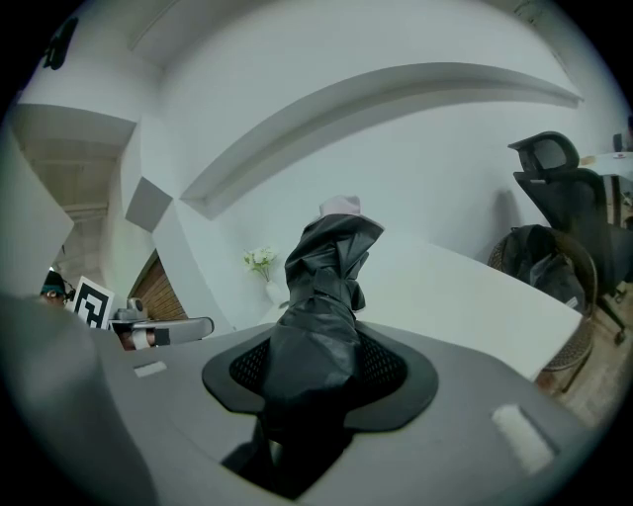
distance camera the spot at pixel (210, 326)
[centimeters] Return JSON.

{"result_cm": 16.6}

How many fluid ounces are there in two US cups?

16 fluid ounces

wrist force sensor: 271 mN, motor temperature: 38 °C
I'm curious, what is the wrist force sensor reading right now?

271 mN

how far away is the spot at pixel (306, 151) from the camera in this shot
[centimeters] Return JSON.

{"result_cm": 58.6}

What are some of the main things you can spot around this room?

Flowers, white table, black office chair, wicker chair

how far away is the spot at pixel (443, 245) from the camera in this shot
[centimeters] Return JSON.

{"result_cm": 54.6}

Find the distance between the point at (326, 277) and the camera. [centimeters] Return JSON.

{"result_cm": 10.4}

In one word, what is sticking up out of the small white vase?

Flowers

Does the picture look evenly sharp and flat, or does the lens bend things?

Strong fisheye bending, slightly soft

